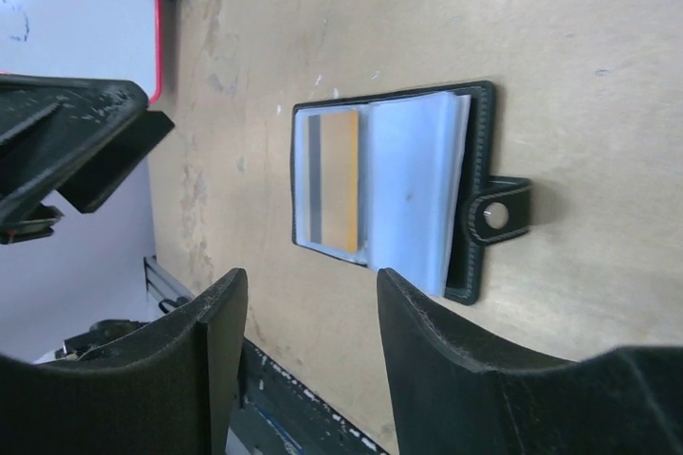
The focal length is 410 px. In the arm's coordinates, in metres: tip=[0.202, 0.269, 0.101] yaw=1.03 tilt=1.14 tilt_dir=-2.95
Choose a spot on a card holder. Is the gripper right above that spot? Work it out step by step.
Card holder: pixel (493, 198)
Going straight down, the gripper lands at: (447, 252)
Offset right in the picture ≈ 0.033 m
Offset up in the picture ≈ 0.028 m
Picture right, in the arm's axes = (cos(yaw), sin(yaw)) = (cos(1.03), sin(1.03)) = (0.515, 0.857)
Picture up, in the arm's axes = (-sin(yaw), cos(yaw)) = (-0.857, 0.515)
Move = offset right · picture right + offset up · picture up = 0.033 · (0.515, 0.857) + 0.028 · (-0.857, 0.515) = (-0.007, 0.043) m
Target = tip + move = (0.202, 0.269) + (-0.007, 0.043) = (0.195, 0.312) m
Distance to move = √((-0.007)² + 0.043²) = 0.044 m
Lined up (within 0.02 m)? 0.044 ≥ 0.02, so no
